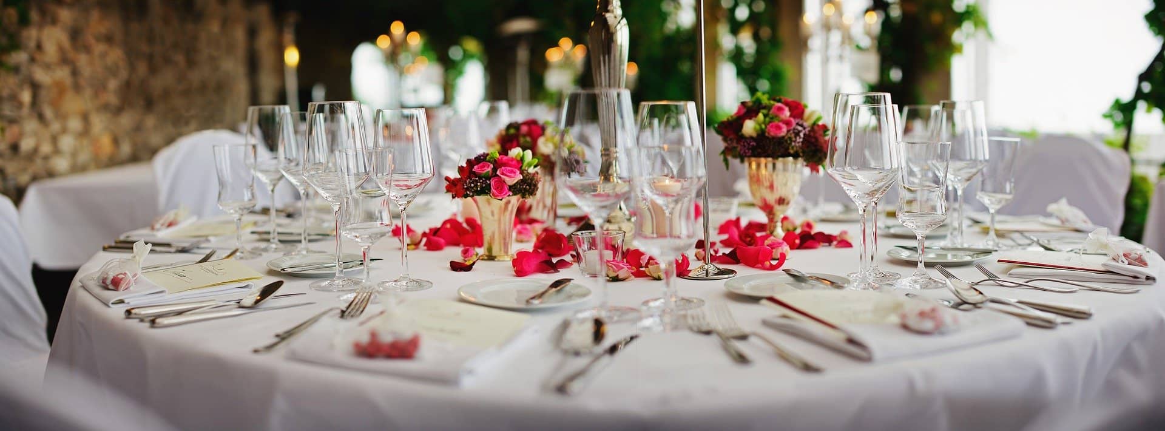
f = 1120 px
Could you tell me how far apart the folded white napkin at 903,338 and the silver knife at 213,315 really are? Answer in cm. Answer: 70 cm
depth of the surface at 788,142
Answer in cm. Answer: 167 cm
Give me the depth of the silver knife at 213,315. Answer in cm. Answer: 118 cm
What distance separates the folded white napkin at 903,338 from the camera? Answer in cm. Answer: 103 cm
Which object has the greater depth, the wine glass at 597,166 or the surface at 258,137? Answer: The surface at 258,137
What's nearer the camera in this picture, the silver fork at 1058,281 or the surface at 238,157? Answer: The silver fork at 1058,281
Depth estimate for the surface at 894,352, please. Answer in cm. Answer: 101 cm
